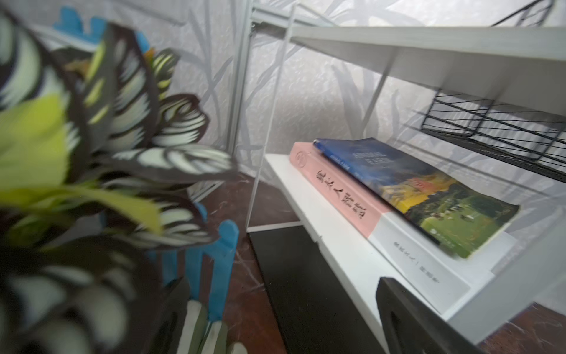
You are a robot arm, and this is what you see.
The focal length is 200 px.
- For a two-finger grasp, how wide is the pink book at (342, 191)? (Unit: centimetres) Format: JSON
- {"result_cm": 4.0}
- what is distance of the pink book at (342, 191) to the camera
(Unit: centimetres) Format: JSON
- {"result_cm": 24.2}
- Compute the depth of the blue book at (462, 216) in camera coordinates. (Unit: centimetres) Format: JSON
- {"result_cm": 19.9}
